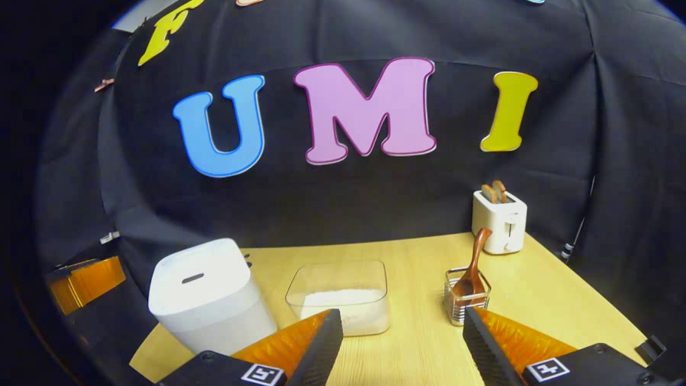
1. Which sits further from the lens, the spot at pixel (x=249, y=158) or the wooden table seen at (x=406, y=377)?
Probably the spot at pixel (x=249, y=158).
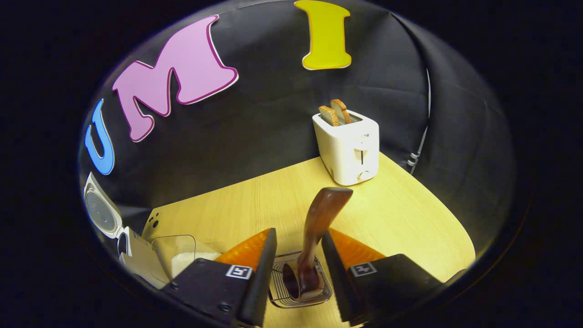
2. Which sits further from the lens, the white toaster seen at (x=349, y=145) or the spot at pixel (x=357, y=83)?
Probably the spot at pixel (x=357, y=83).
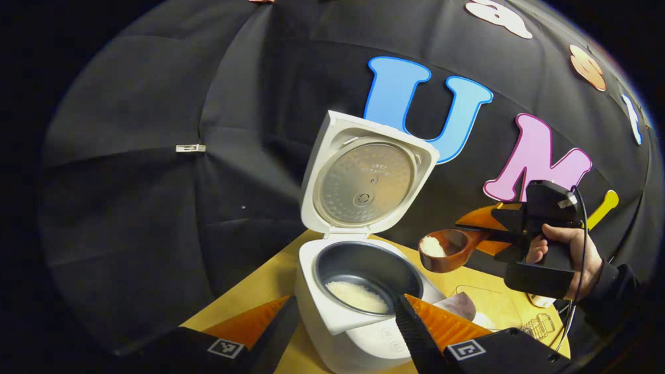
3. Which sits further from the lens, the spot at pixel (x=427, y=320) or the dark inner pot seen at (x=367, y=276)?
Probably the dark inner pot seen at (x=367, y=276).
